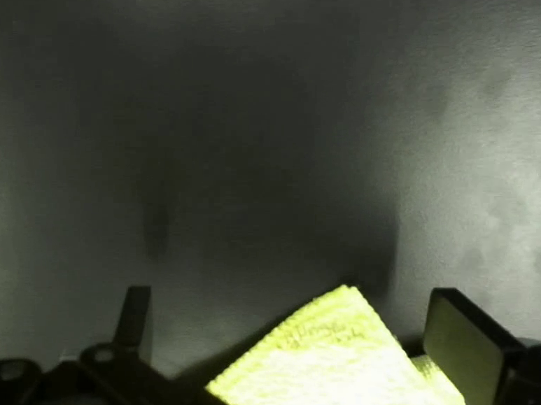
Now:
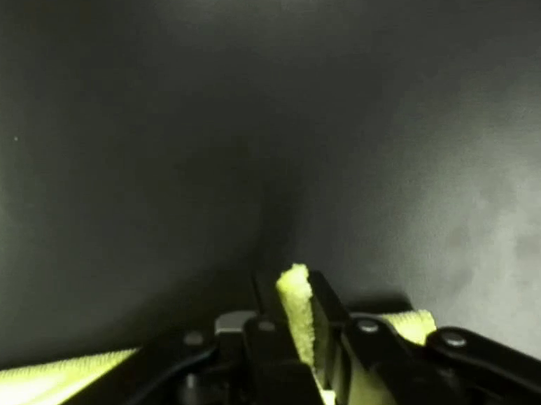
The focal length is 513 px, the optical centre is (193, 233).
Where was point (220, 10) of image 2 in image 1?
[166, 58]
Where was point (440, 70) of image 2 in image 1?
[425, 84]
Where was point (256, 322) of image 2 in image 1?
on the gripper
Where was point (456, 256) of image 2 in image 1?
[470, 281]
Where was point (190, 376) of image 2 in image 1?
on the gripper
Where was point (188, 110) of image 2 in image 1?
[150, 171]
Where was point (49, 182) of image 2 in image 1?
[15, 270]
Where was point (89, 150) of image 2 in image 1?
[51, 231]
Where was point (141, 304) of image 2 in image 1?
hidden
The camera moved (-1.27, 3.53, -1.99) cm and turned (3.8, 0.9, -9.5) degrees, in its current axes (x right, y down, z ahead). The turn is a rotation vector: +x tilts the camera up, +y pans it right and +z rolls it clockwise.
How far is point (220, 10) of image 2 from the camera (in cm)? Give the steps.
Match in image 1: (166, 58)
Lens distortion: small
With the camera's turn undone = (166, 58) rotated by (-3.8, -0.9, 9.5) degrees = (184, 92)
Parallax in y = 92 - 10 = 82 px
Pixels from centre = 92 - 233 = -141 px
Depth = (focal length × move down - pixels from centre × move ahead) / parallax = (513 × 3.53 - (-141) × (-1.99)) / 82 = (1810.89 - 280.59) / 82 = 1530.3 / 82 = 18.7 cm
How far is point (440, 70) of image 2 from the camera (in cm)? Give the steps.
Match in image 1: (425, 84)
Lens distortion: small
With the camera's turn undone = (425, 84) rotated by (-3.8, -0.9, 9.5) degrees = (430, 160)
Parallax in y = 160 - 70 = 90 px
Pixels from centre = 160 - 233 = -73 px
Depth = (focal length × move down - pixels from centre × move ahead) / parallax = (513 × 3.53 - (-73) × (-1.99)) / 90 = (1810.89 - 145.27) / 90 = 1665.62 / 90 = 18.5 cm
